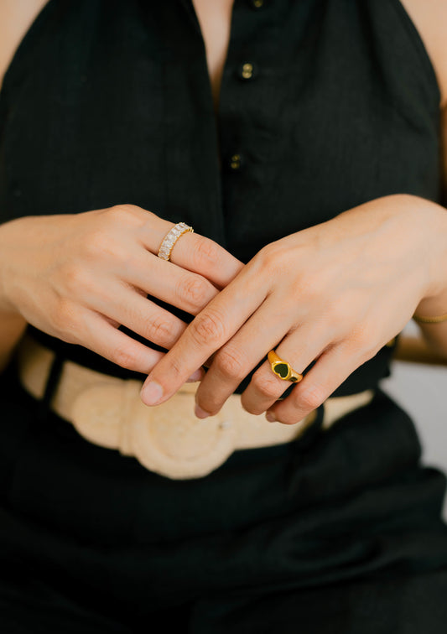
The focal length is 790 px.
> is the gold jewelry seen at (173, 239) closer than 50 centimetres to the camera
Yes.
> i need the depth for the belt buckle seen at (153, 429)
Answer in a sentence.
The belt buckle seen at (153, 429) appears at a camera distance of 43.4 centimetres.
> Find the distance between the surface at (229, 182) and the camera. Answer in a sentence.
Measured from the camera, the surface at (229, 182) is 42.6 centimetres away.
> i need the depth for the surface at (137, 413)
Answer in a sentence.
The camera is separated from the surface at (137, 413) by 43.1 centimetres.
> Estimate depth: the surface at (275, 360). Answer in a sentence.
The depth of the surface at (275, 360) is 36.4 centimetres.
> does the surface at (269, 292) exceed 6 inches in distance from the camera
Yes.
